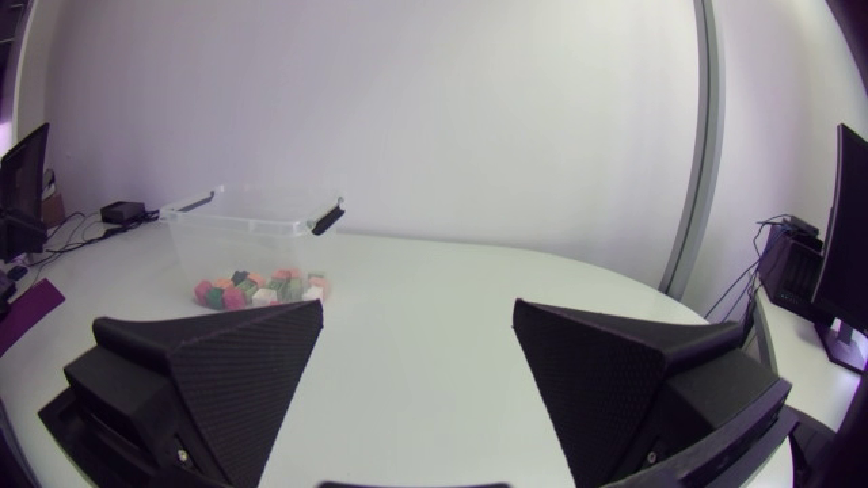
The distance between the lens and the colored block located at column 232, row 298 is 16.1 inches.
